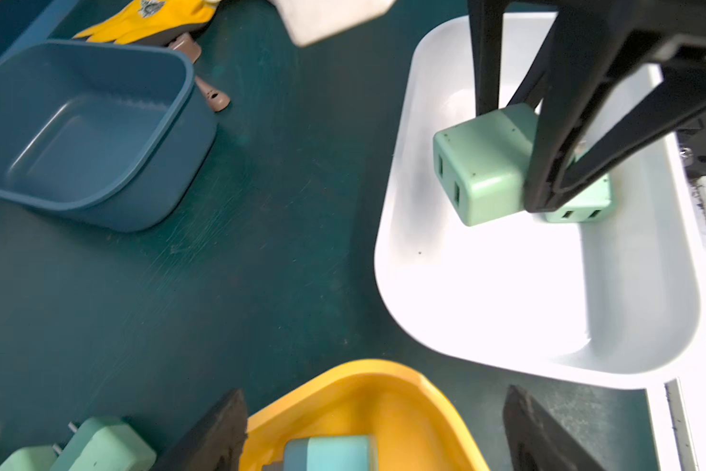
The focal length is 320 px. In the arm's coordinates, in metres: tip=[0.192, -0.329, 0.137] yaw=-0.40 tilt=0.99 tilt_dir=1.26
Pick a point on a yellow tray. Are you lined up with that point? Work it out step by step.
Yellow tray: at (375, 398)
Where the gripper would land if lowered vertically: (396, 391)
Gap right in the image ≈ -0.014 m
Gap up in the image ≈ -0.003 m
Image right, in the arm's axes = (cos(yaw), sin(yaw)) = (cos(-0.40), sin(-0.40)) = (0.921, -0.389)
Image up, in the arm's axes = (-sin(yaw), cos(yaw)) = (0.389, 0.921)
Move = gap right × image right + gap up × image up = -0.014 × (0.921, -0.389) + (-0.003) × (0.389, 0.921) = (-0.014, 0.003) m
New position = tip + move = (0.192, -0.329) + (-0.014, 0.003) = (0.178, -0.326) m
Length of the move = √((-0.014)² + 0.003²) = 0.014 m
Lined up (within 0.02 m)? 0.014 < 0.02, so yes
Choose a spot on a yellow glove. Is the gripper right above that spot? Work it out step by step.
Yellow glove: at (174, 8)
Where the gripper would land if lowered vertically: (396, 391)
Gap right in the image ≈ -0.244 m
Gap up in the image ≈ 0.366 m
Image right, in the arm's axes = (cos(yaw), sin(yaw)) = (cos(-0.40), sin(-0.40)) = (0.921, -0.389)
Image up, in the arm's axes = (-sin(yaw), cos(yaw)) = (0.389, 0.921)
Move = gap right × image right + gap up × image up = -0.244 × (0.921, -0.389) + 0.366 × (0.389, 0.921) = (-0.082, 0.432) m
New position = tip + move = (0.192, -0.329) + (-0.082, 0.432) = (0.110, 0.103) m
Length of the move = √((-0.082)² + 0.432²) = 0.440 m
Lined up (within 0.02 m)? 0.440 ≥ 0.02, so no
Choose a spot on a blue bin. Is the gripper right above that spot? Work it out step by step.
Blue bin: at (79, 133)
Where the gripper would land if lowered vertically: (396, 391)
Gap right in the image ≈ -0.335 m
Gap up in the image ≈ 0.230 m
Image right, in the arm's axes = (cos(yaw), sin(yaw)) = (cos(-0.40), sin(-0.40)) = (0.921, -0.389)
Image up, in the arm's axes = (-sin(yaw), cos(yaw)) = (0.389, 0.921)
Move = gap right × image right + gap up × image up = -0.335 × (0.921, -0.389) + 0.230 × (0.389, 0.921) = (-0.219, 0.342) m
New position = tip + move = (0.192, -0.329) + (-0.219, 0.342) = (-0.027, 0.013) m
Length of the move = √((-0.219)² + 0.342²) = 0.406 m
Lined up (within 0.02 m)? 0.406 ≥ 0.02, so no
